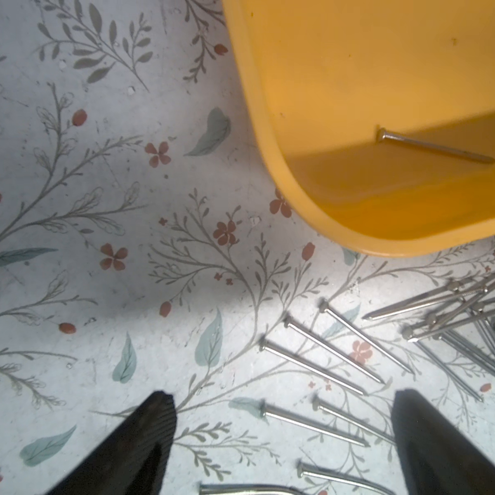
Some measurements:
the shallow mustard-yellow plastic storage box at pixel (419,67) L/R of the gripper: right
Tool tip up/down in camera frame to the shallow mustard-yellow plastic storage box: up
remaining stroke from fingertips to the shallow mustard-yellow plastic storage box: 111 mm
